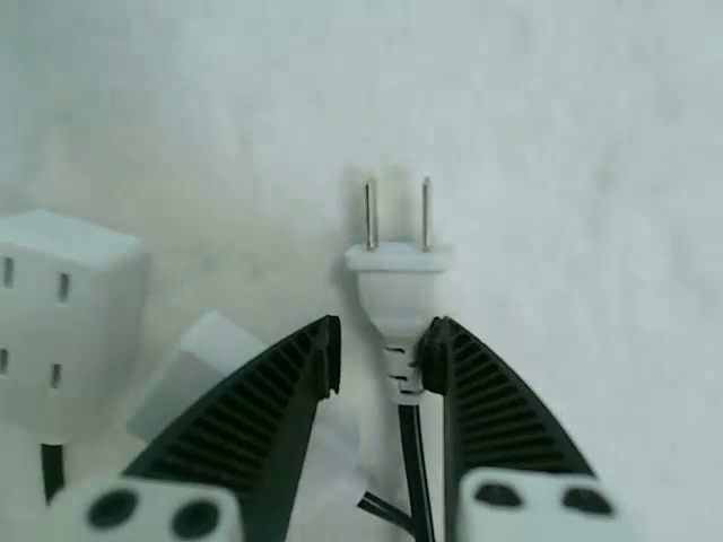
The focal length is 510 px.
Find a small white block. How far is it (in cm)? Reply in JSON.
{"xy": [186, 367], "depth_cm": 13.2}
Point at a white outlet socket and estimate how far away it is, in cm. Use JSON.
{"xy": [55, 309], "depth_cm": 12.5}
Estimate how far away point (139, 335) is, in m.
0.138
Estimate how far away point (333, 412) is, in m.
0.138
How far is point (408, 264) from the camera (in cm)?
12.1
